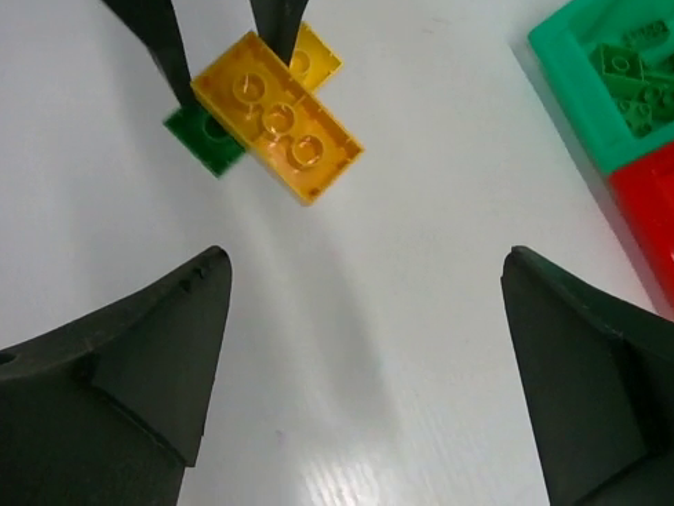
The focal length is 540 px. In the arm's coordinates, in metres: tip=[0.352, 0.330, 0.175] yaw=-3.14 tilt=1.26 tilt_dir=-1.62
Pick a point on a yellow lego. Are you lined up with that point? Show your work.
Yellow lego: pixel (248, 91)
Spot straight below the gripper: (311, 348)
Error right in the picture ≈ -0.040 m
Error up in the picture ≈ 0.079 m
Picture right, in the arm's axes = (cos(yaw), sin(yaw)) = (cos(-3.14), sin(-3.14)) = (-1.000, -0.002)
Picture up, in the arm's axes = (-sin(yaw), cos(yaw)) = (0.002, -1.000)
Move = error right * picture right + error up * picture up = -0.040 * (-1.000, -0.002) + 0.079 * (0.002, -1.000) = (0.040, -0.079) m
New position = tip + move = (0.352, 0.330) + (0.040, -0.079) = (0.392, 0.251) m
Length of the move = sqrt(0.040^2 + (-0.079)^2) = 0.089 m
Lined up (within 0.02 m)? 0.089 >= 0.02, so no
